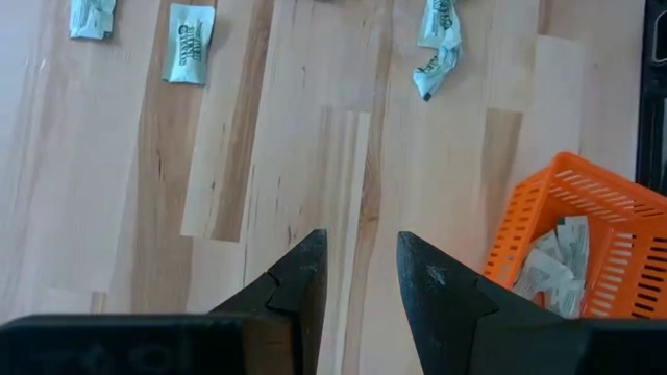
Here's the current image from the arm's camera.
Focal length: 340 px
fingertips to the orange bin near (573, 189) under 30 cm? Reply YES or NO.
YES

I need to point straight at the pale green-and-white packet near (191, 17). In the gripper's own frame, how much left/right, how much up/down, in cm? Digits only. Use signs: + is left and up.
+12.3, +9.3

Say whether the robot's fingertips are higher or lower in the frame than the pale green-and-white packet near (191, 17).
lower

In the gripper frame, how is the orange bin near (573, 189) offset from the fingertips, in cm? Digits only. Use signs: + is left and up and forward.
-16.2, -2.6, +13.2

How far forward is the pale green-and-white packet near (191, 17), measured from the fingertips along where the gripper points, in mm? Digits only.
192

